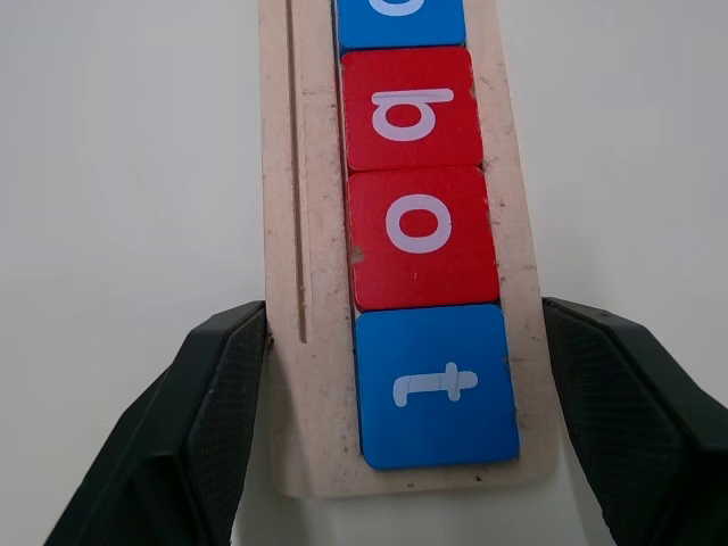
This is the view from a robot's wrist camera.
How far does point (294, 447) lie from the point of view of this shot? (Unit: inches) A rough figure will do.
4 in

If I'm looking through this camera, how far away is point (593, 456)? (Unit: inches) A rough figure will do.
3 in

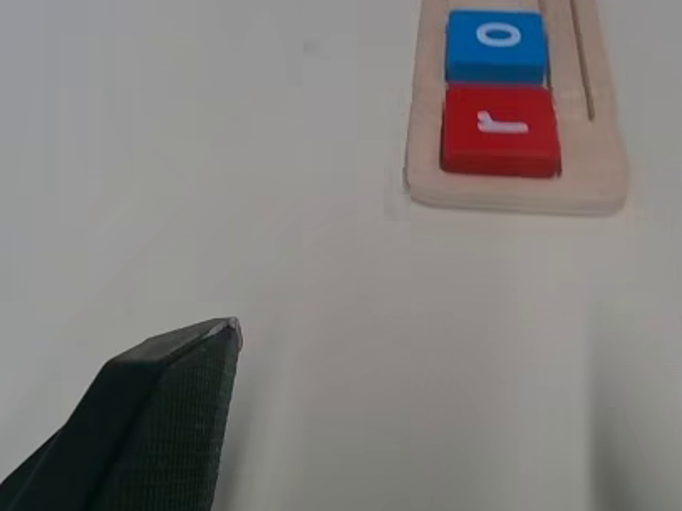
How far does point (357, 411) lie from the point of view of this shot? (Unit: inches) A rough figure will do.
6 in

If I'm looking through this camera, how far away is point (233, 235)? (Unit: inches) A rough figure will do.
7 in

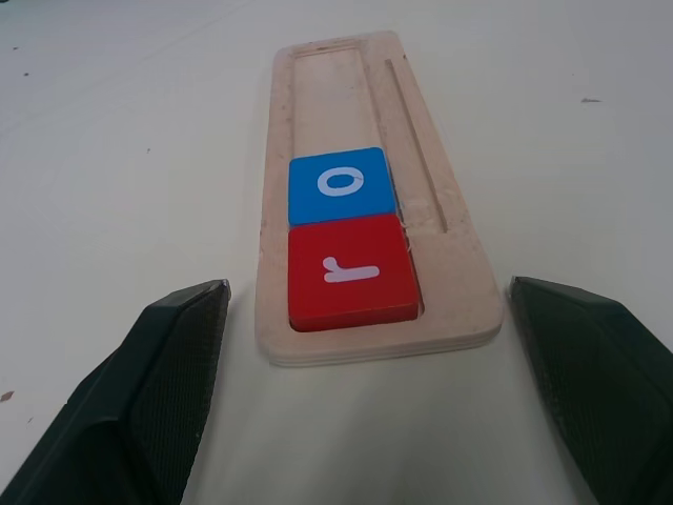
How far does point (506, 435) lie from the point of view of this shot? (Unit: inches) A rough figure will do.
3 in

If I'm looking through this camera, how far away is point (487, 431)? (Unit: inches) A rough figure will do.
3 in

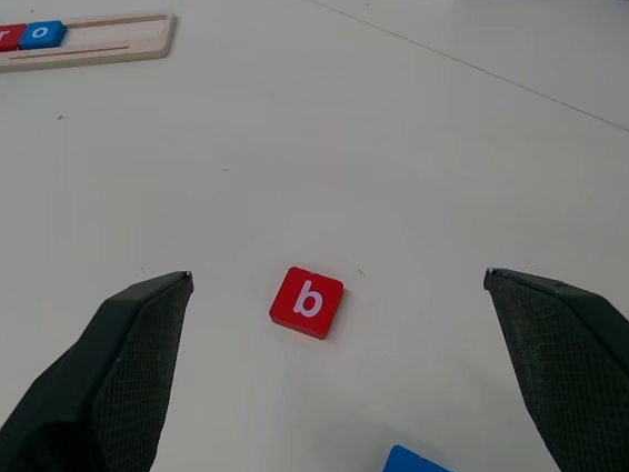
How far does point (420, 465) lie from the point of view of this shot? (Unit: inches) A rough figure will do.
7 in

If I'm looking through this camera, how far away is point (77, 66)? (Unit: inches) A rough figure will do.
14 in

